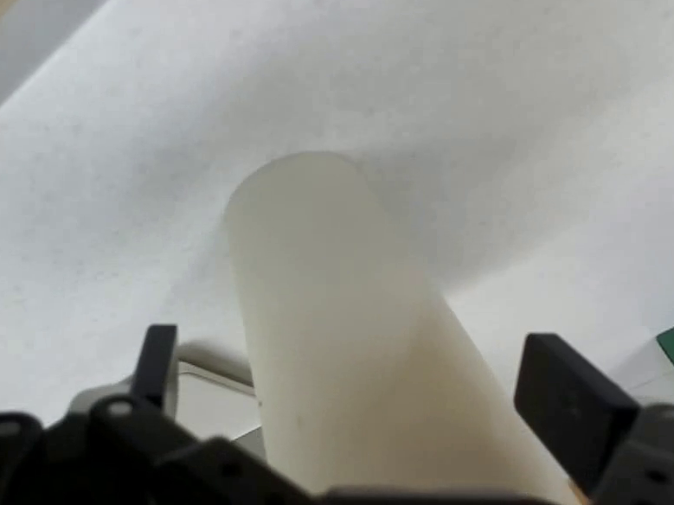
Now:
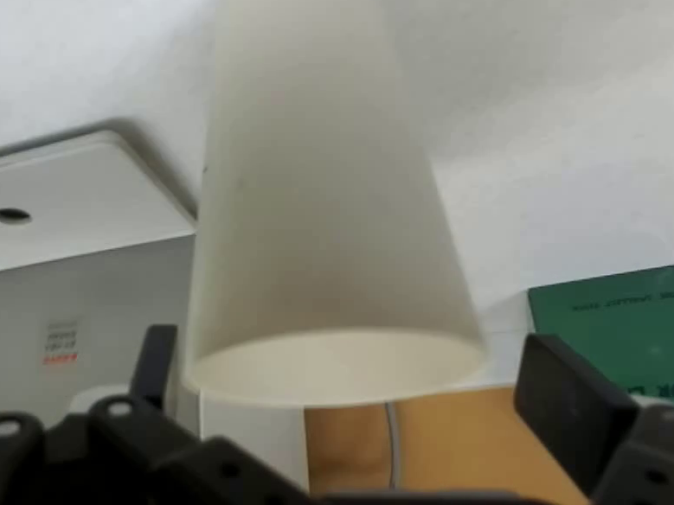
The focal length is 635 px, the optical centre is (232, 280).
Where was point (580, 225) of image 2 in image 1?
out of view
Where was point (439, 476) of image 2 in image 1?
out of view
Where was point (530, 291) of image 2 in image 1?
[660, 338]
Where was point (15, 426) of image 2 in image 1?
on the gripper
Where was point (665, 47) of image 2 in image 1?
[672, 107]
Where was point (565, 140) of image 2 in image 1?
[615, 210]
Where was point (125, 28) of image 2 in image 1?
[158, 283]
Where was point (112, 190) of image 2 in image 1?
[195, 405]
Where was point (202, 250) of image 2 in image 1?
hidden
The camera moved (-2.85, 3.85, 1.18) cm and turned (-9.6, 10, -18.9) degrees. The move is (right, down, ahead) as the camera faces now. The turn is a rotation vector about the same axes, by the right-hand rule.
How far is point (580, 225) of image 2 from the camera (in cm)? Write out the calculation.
In image 1: out of view, so can't triangulate
Estimated depth ≈ 42.3 cm
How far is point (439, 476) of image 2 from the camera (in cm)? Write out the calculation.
In image 1: out of view, so can't triangulate
Estimated depth ≈ 60.1 cm
